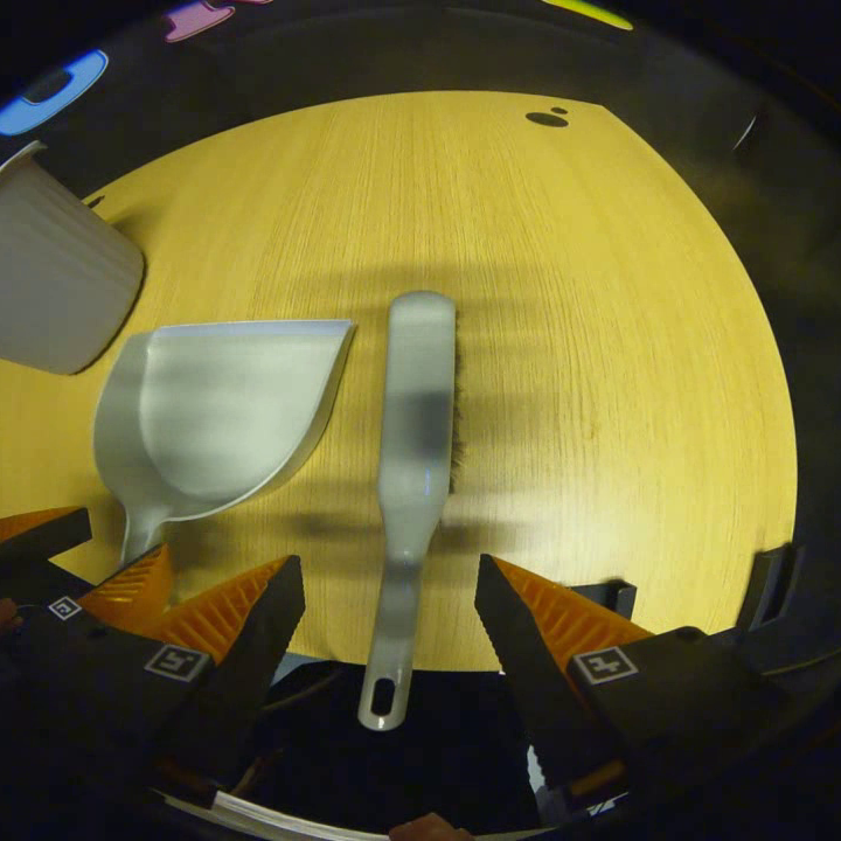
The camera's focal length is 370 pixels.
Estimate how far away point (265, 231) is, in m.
0.295
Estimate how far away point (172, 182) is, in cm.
36.1
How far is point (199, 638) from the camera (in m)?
0.081
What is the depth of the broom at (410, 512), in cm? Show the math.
Real size: about 3.1 cm
Edge pixels: (380, 510), (441, 515)
Size in pixels = sqrt((441 - 380)^2 + (515 - 510)^2) = 61 px
Depth = focal length * real size / size in pixels = 370 * 3.1 / 61 = 18.8 cm
